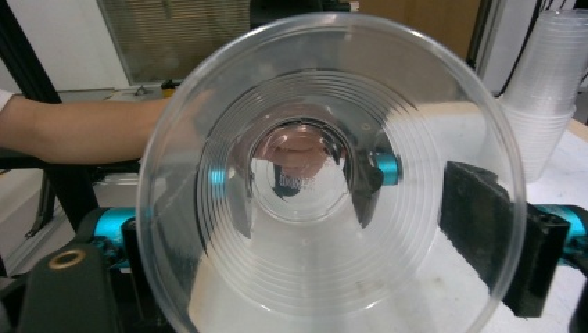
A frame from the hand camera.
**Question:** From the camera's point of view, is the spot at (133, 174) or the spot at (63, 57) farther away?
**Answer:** Seen from the camera, of the spot at (63, 57) and the spot at (133, 174) the further one is the spot at (63, 57).

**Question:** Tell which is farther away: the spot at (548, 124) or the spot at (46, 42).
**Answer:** Of the pair the spot at (548, 124) and the spot at (46, 42), the one farther out is the spot at (46, 42).

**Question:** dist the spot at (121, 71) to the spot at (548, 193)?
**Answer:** The straight-line distance between the spot at (121, 71) and the spot at (548, 193) is 2.83 meters.

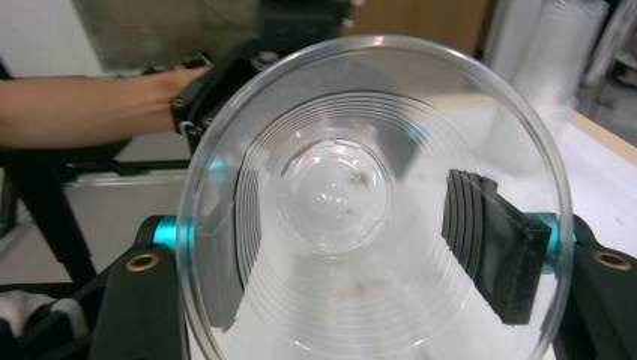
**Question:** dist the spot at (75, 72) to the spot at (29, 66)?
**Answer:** The straight-line distance between the spot at (75, 72) and the spot at (29, 66) is 0.28 meters.

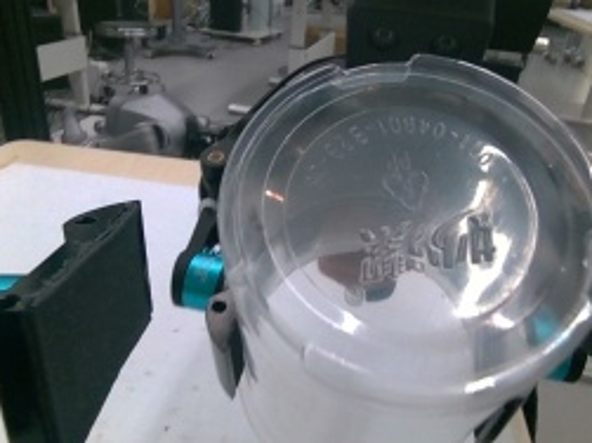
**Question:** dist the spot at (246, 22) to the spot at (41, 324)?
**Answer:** The straight-line distance between the spot at (246, 22) and the spot at (41, 324) is 5.10 meters.

